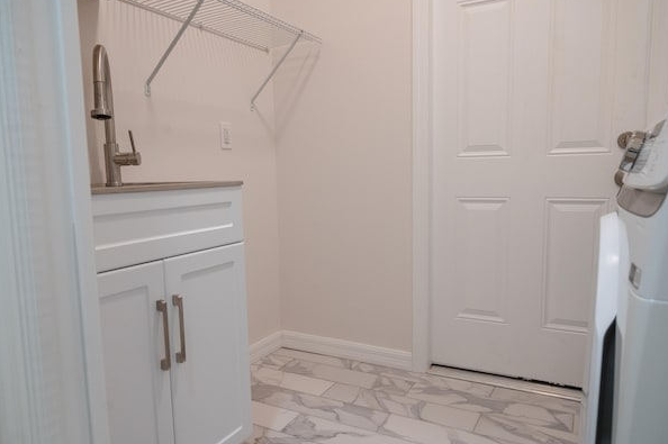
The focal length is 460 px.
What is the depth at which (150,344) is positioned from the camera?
1.11m

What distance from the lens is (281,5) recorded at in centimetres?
225

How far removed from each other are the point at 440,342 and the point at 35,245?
1.83 meters

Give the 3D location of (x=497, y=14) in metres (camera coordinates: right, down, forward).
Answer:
(0.66, -0.83, 1.86)

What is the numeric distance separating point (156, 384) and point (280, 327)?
1.33 meters

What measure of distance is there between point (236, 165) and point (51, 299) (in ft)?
4.98

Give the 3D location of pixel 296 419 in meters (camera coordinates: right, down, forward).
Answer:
(-0.14, 0.73, 1.70)

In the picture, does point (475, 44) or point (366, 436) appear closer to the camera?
point (366, 436)

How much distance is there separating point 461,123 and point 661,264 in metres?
1.54

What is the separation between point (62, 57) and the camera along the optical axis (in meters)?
0.59

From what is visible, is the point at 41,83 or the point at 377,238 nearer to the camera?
the point at 41,83

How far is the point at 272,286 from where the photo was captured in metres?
2.36

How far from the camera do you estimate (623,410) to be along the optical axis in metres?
0.56

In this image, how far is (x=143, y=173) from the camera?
64.9 inches

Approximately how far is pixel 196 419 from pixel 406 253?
1.17 m

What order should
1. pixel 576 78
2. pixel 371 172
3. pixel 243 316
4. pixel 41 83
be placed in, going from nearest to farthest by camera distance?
pixel 41 83, pixel 243 316, pixel 576 78, pixel 371 172

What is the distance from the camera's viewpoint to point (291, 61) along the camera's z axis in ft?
7.36

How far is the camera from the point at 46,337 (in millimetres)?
603

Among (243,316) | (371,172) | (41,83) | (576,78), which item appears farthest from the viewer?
(371,172)

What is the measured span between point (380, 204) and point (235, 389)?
42.6 inches

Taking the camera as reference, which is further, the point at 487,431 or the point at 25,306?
the point at 487,431

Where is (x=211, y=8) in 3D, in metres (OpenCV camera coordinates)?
(-0.47, -0.83, 1.79)

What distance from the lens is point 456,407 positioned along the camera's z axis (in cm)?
177
